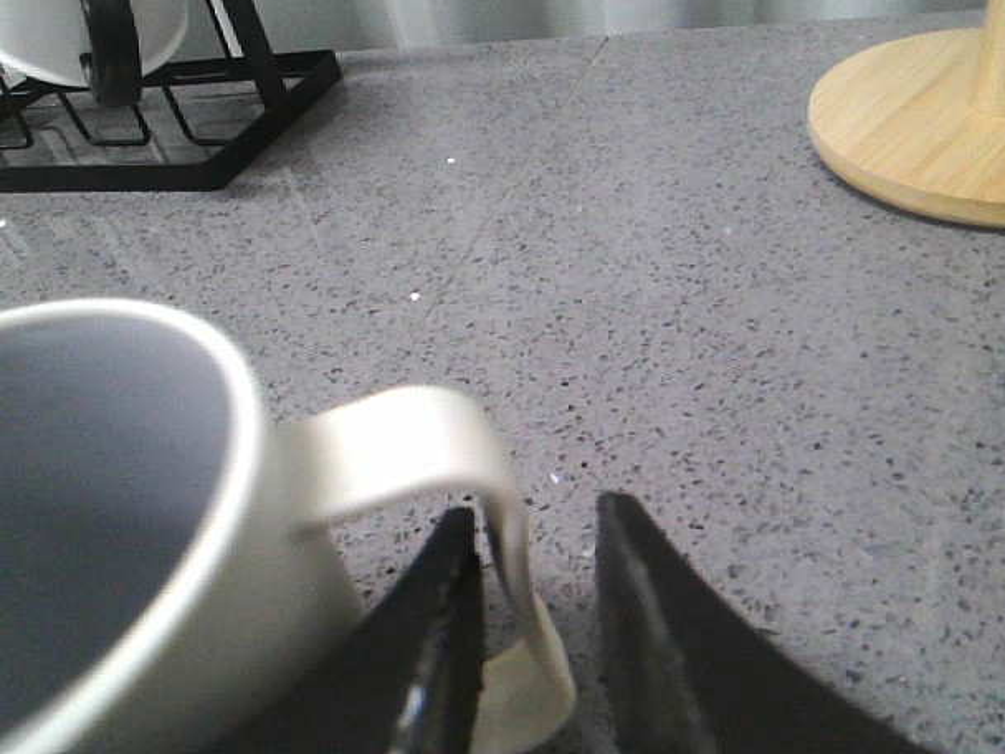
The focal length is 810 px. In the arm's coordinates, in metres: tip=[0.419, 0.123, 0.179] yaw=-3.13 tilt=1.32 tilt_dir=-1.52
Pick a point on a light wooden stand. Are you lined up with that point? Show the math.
Light wooden stand: pixel (949, 118)
Going straight down, the gripper lands at: (559, 620)
Offset right in the image ≈ 0.138 m
Offset up in the image ≈ 0.194 m
Image right, in the arm's axes = (cos(yaw), sin(yaw)) = (cos(-3.13), sin(-3.13)) = (-1.000, -0.012)
Image up, in the arm's axes = (-sin(yaw), cos(yaw)) = (0.012, -1.000)
Move = offset right × image right + offset up × image up = 0.138 × (-1.000, -0.012) + 0.194 × (0.012, -1.000) = (-0.136, -0.196) m
Target = tip + move = (0.419, 0.123) + (-0.136, -0.196) = (0.283, -0.073) m
Length of the move = √((-0.136)² + (-0.196)²) = 0.239 m
Lined up (within 0.02 m)? 0.239 ≥ 0.02, so no
